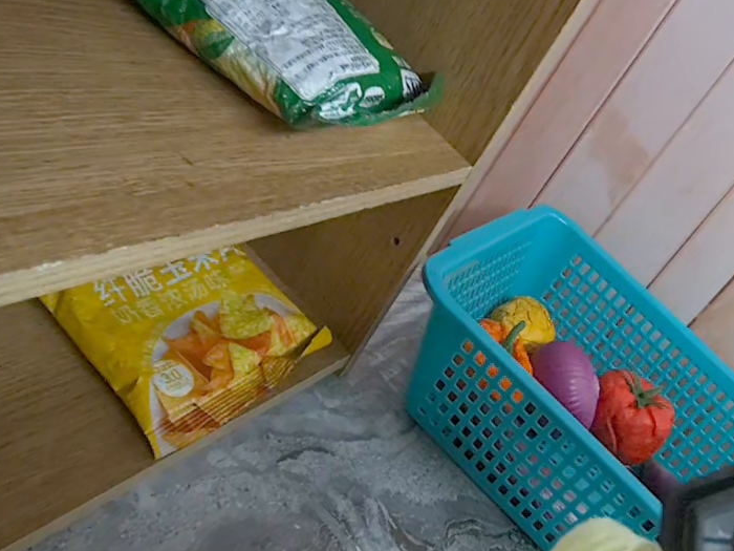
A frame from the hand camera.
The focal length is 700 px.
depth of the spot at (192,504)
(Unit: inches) 14.7 inches.
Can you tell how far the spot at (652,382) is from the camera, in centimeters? 59.2 centimeters.
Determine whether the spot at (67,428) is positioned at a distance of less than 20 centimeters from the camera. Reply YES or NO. NO.
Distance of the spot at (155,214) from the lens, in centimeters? 23.9 centimeters.
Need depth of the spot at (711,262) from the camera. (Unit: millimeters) 604 millimeters.
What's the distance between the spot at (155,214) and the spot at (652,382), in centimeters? 48.9 centimeters.
